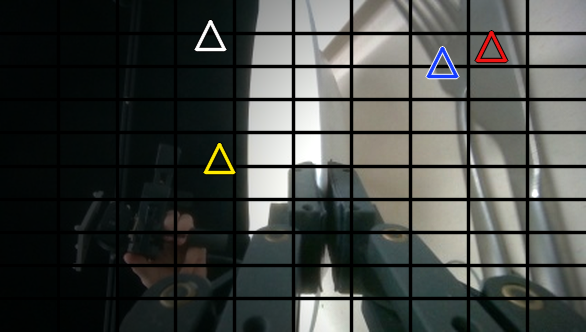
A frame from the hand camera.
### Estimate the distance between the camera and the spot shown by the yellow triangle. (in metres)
1.112m

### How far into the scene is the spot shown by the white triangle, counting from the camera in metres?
1.308m

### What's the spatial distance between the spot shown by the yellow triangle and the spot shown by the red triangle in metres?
1.044m

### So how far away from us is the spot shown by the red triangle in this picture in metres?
0.132m

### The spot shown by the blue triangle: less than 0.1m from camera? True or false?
false

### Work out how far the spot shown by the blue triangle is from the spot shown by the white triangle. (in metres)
1.335m

